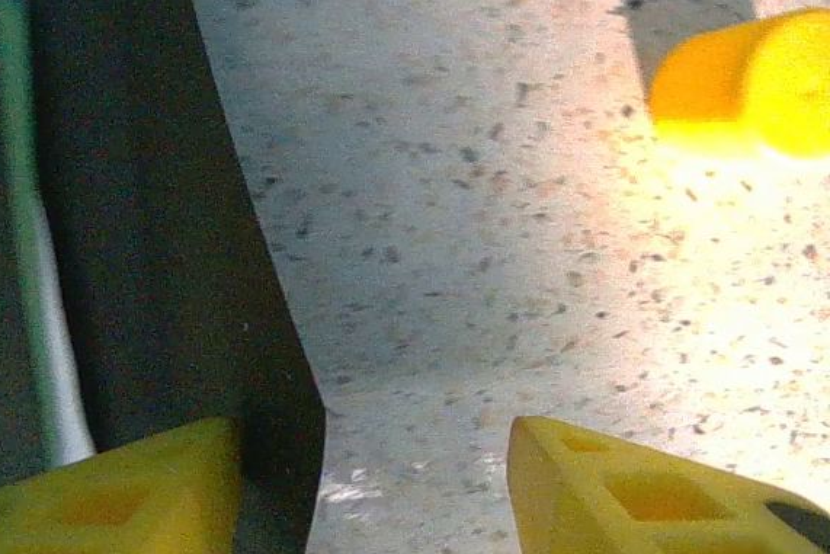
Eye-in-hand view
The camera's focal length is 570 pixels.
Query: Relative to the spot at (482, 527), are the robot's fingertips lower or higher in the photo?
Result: higher
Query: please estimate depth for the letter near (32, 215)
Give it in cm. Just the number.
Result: 9.9
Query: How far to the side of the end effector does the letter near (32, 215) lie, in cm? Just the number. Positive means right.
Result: -6.0
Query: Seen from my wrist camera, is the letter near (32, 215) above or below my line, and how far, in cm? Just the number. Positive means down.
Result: -3.1
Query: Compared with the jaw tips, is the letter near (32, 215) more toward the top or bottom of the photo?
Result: top
